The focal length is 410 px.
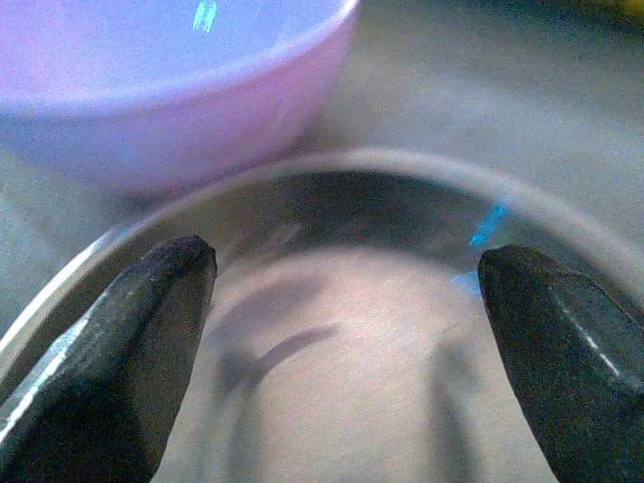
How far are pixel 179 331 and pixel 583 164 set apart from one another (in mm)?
155

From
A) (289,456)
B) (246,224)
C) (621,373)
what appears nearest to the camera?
(621,373)

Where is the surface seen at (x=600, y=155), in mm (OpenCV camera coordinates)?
(108, -32, 158)

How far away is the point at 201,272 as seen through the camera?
0.286 ft

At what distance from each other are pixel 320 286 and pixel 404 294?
0.026 m

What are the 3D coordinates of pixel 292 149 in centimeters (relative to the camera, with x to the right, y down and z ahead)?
(-1.1, -3.4, 15.9)

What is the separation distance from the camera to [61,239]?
14.0 centimetres

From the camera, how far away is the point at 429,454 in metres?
0.099

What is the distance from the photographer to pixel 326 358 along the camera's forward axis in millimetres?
116

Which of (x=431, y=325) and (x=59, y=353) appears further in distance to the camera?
(x=431, y=325)

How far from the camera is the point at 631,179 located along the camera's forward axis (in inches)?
5.80

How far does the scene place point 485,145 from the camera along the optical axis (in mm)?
163

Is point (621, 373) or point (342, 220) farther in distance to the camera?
point (342, 220)

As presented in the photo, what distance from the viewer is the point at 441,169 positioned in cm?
15.1

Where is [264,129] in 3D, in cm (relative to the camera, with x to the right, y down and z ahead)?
(-2.3, -4.4, 16.5)

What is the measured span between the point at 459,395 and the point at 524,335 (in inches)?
1.45

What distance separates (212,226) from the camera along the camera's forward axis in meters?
0.137

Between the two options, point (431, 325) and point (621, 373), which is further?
point (431, 325)

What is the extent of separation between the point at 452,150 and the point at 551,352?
10.6 cm

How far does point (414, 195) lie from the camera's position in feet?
0.469

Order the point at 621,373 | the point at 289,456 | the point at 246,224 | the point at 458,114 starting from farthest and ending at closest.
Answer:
the point at 458,114 > the point at 246,224 > the point at 289,456 > the point at 621,373

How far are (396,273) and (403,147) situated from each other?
0.190 feet

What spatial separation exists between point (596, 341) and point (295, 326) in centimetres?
7.9
